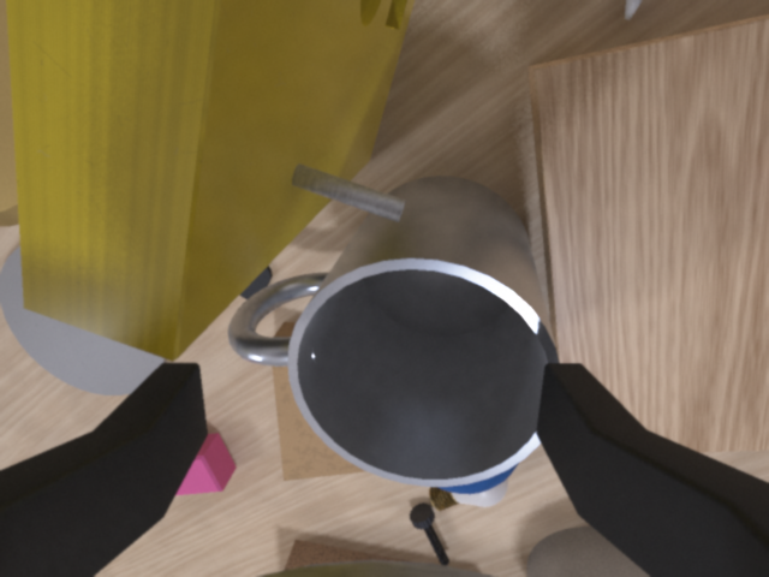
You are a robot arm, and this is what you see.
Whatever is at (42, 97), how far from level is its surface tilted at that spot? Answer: 0 degrees
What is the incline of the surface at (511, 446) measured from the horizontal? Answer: 90 degrees
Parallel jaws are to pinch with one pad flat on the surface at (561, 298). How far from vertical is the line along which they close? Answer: 0 degrees
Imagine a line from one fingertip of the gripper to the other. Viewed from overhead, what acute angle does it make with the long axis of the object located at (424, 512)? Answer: 67 degrees
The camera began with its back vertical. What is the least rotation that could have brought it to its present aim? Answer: 63 degrees
